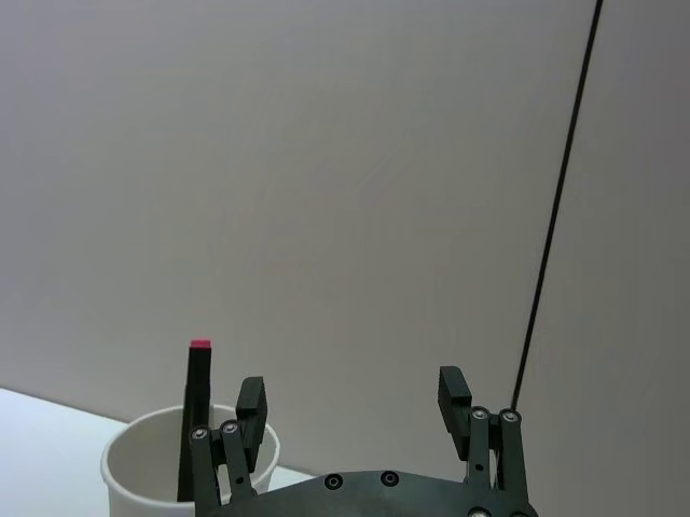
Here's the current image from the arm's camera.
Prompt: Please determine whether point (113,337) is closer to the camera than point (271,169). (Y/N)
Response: N

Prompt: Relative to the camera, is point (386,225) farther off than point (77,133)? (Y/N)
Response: N

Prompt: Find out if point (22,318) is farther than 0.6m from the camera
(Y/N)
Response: N

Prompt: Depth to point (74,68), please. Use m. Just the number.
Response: 0.387

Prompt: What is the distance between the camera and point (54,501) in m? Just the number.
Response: 0.323

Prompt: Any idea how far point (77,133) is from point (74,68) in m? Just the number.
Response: 0.058

